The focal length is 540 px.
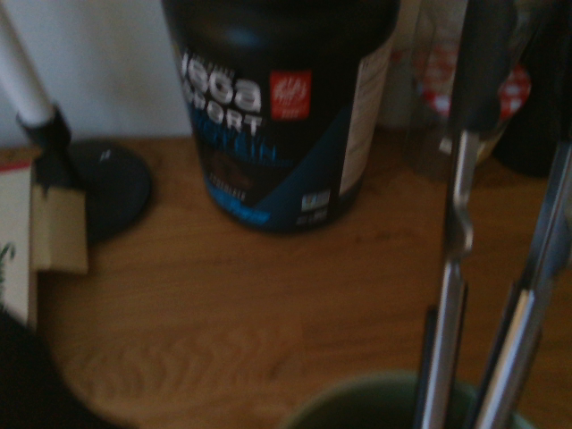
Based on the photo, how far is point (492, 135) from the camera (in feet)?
1.319

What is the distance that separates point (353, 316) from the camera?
379 millimetres

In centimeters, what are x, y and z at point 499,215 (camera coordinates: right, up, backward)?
(16.9, -0.5, -43.4)

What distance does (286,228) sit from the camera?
397mm

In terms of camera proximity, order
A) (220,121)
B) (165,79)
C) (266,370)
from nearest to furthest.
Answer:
1. (220,121)
2. (266,370)
3. (165,79)

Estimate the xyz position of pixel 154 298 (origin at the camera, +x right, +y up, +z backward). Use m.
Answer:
(-0.093, -0.063, -0.381)

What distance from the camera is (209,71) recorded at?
0.894 ft

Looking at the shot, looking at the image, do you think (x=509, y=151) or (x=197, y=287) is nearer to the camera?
(x=197, y=287)

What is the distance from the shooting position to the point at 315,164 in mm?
333

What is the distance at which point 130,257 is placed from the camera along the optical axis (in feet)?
1.305

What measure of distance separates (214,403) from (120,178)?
19.0 cm

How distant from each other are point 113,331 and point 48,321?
0.146ft

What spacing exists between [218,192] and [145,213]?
0.074 m

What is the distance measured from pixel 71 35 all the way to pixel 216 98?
0.469ft

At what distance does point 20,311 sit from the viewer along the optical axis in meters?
0.333

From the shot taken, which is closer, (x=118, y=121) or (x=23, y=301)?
(x=23, y=301)

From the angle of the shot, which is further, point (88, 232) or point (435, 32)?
point (88, 232)

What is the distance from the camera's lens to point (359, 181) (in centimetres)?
40.0

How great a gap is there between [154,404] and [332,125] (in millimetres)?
204

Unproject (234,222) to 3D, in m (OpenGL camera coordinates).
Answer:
(-0.041, -0.010, -0.417)

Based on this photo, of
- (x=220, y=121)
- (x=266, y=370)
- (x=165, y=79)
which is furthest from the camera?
(x=165, y=79)

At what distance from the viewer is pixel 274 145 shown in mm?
309

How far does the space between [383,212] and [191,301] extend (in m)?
0.165
